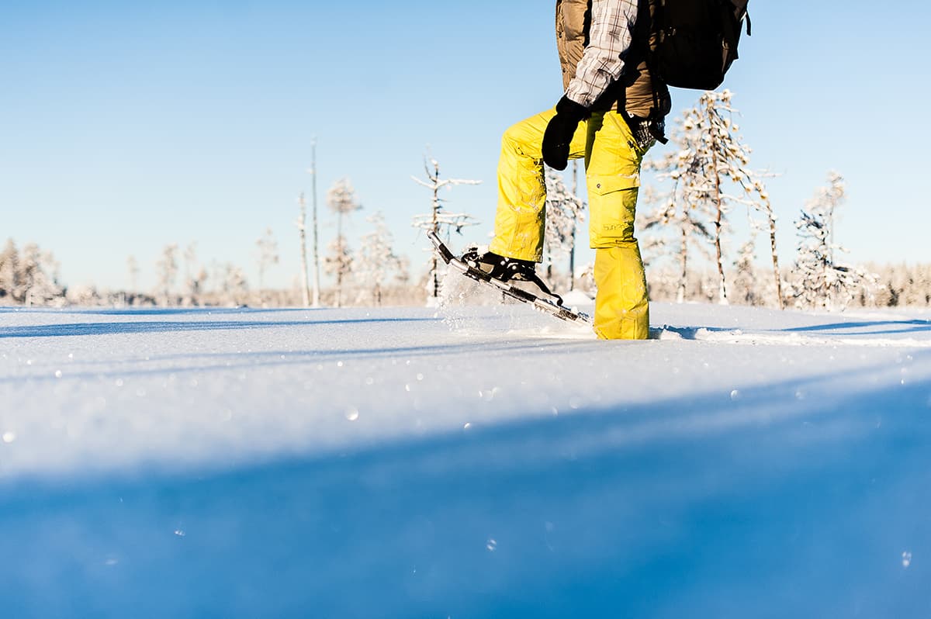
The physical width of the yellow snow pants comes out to 47 centimeters.
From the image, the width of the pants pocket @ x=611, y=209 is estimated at 14 centimeters.
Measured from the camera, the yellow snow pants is 234 centimeters away.
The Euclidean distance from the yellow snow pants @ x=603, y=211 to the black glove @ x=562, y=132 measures 26 centimeters.
